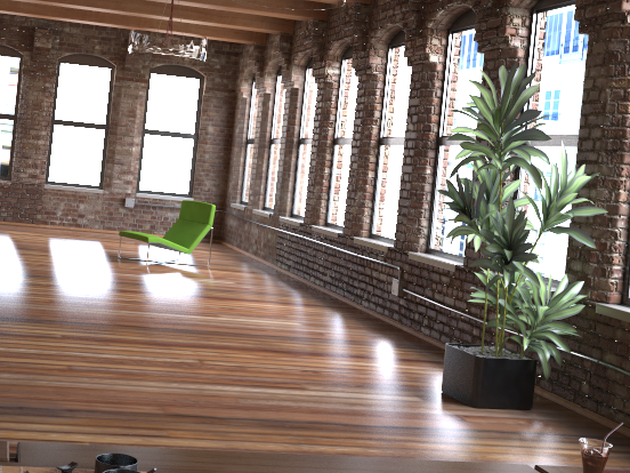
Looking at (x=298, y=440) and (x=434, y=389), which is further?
(x=434, y=389)

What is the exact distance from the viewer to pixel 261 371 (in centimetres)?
657

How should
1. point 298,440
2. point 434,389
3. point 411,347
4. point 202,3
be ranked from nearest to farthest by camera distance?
point 298,440, point 434,389, point 411,347, point 202,3

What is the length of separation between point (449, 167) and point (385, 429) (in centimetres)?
391

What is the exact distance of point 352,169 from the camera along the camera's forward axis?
10.8 meters

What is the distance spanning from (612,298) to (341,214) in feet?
17.6

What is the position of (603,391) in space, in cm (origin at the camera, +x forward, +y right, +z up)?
(633, 170, -91)

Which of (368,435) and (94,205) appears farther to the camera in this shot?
(94,205)

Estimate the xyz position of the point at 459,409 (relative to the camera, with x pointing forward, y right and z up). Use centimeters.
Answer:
(619, 84, -101)

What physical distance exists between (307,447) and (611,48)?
324 centimetres

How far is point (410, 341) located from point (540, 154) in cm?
282

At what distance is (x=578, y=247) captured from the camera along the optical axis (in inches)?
262

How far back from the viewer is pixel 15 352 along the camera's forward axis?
623 centimetres

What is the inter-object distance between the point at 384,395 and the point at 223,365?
1.07m

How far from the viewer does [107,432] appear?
4.73 meters

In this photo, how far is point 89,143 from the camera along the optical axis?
52.9 feet

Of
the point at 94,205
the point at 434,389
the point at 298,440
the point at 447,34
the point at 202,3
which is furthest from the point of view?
the point at 94,205

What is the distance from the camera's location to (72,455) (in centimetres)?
249

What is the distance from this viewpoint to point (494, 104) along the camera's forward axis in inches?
242

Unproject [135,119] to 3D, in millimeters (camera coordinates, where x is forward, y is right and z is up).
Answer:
(16147, -2911, 1892)

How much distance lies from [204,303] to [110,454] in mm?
7018

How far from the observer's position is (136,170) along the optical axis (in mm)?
16286

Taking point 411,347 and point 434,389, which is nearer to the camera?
point 434,389
